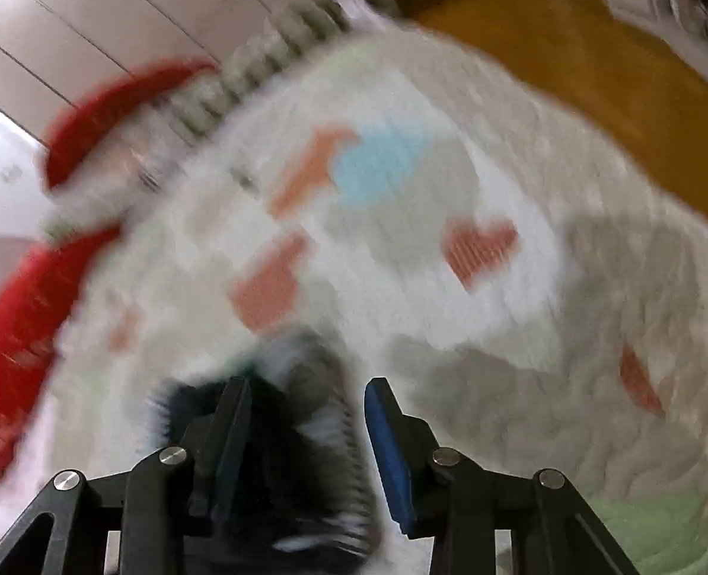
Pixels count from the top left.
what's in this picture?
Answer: A wrist-camera view of a black two-finger gripper over a pale patterned quilt, with a dark and grey cloth item near the jaws and red items blurred at the left.
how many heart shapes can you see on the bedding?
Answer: There is one clear heart shape.
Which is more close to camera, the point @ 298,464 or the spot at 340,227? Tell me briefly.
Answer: Closer: the point @ 298,464
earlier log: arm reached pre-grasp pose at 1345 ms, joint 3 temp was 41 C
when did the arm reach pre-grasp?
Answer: At 1345 ms.
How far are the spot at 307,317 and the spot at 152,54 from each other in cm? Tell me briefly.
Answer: ~221.0cm
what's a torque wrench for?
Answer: It tightens a bolt or nut to a set torque.
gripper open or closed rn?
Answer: It's open.
